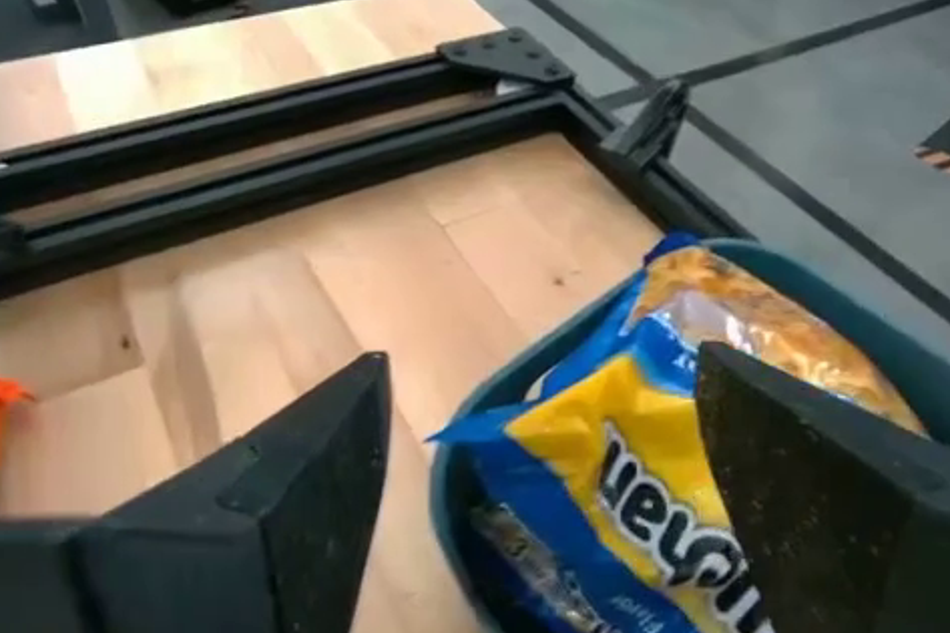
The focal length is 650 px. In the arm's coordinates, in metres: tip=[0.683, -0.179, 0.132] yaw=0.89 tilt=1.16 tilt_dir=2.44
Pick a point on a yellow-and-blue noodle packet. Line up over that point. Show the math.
Yellow-and-blue noodle packet: at (637, 489)
Spot straight below the gripper: (506, 534)
Offset right in the image ≈ 0.027 m
Offset up in the image ≈ 0.002 m
Image right, in the arm's axes = (cos(yaw), sin(yaw)) = (cos(0.89), sin(0.89)) = (0.629, 0.777)
Image up, in the arm's axes = (-sin(yaw), cos(yaw)) = (-0.777, 0.629)
Move = offset right × image right + offset up × image up = 0.027 × (0.629, 0.777) + 0.002 × (-0.777, 0.629) = (0.015, 0.022) m
Target = tip + move = (0.683, -0.179) + (0.015, 0.022) = (0.698, -0.157) m
Length of the move = √(0.015² + 0.022²) = 0.027 m
Already lined up (within 0.02 m)? 0.027 ≥ 0.02, so no
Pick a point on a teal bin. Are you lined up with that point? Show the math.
Teal bin: at (527, 382)
Spot straight below the gripper: (506, 534)
Offset right in the image ≈ 0.007 m
Offset up in the image ≈ 0.040 m
Image right, in the arm's axes = (cos(yaw), sin(yaw)) = (cos(0.89), sin(0.89)) = (0.629, 0.777)
Image up, in the arm's axes = (-sin(yaw), cos(yaw)) = (-0.777, 0.629)
Move = offset right × image right + offset up × image up = 0.007 × (0.629, 0.777) + 0.040 × (-0.777, 0.629) = (-0.027, 0.031) m
Target = tip + move = (0.683, -0.179) + (-0.027, 0.031) = (0.656, -0.148) m
Length of the move = √((-0.027)² + 0.031²) = 0.041 m
Lined up (within 0.02 m)? 0.041 ≥ 0.02, so no
